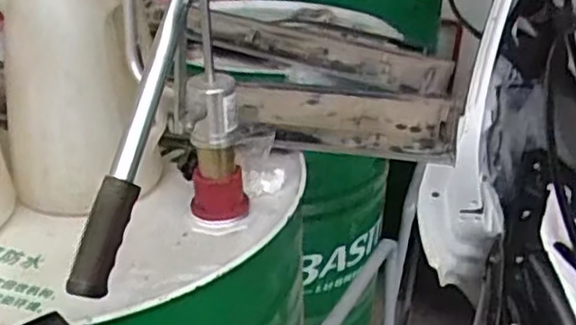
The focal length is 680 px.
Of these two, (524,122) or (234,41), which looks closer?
(234,41)

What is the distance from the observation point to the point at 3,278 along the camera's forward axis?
0.701 m

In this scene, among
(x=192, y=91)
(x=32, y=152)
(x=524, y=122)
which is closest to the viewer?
(x=192, y=91)

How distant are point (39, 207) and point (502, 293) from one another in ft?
3.998

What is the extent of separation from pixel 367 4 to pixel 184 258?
127.4cm

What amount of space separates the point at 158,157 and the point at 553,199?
4.663 ft

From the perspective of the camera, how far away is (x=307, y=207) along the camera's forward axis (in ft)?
4.483

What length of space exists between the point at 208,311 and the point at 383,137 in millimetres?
328

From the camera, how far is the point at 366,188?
4.666 ft

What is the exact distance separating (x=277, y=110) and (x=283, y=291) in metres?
0.298

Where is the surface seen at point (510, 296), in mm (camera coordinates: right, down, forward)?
(542, 324, 1684)

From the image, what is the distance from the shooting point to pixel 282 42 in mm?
1342

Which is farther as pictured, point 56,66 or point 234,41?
point 234,41

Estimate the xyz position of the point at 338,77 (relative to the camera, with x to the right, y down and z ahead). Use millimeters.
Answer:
(89, -149, 1200)

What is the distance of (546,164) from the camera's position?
2.013m

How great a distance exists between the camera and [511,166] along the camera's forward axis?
1.845 m

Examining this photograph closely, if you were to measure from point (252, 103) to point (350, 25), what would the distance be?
0.578 meters

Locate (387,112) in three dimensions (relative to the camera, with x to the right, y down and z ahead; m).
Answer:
(0.141, -0.070, 0.964)

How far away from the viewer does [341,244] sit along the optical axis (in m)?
1.453

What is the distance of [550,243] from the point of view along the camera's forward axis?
1832mm

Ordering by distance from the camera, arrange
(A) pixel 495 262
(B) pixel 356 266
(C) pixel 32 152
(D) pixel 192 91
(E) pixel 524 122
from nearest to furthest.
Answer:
(D) pixel 192 91
(C) pixel 32 152
(B) pixel 356 266
(A) pixel 495 262
(E) pixel 524 122

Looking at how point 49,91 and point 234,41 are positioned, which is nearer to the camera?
point 49,91

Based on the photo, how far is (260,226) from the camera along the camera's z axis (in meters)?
0.770
